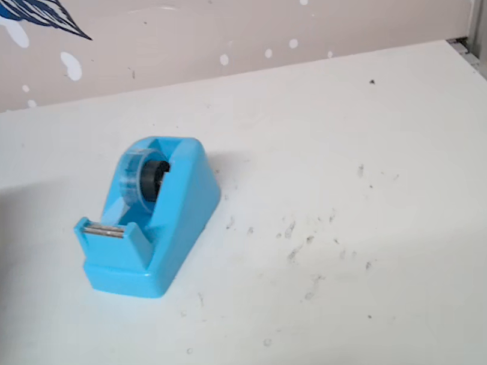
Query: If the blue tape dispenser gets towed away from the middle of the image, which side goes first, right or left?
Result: left
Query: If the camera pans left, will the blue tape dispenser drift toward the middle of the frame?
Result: yes
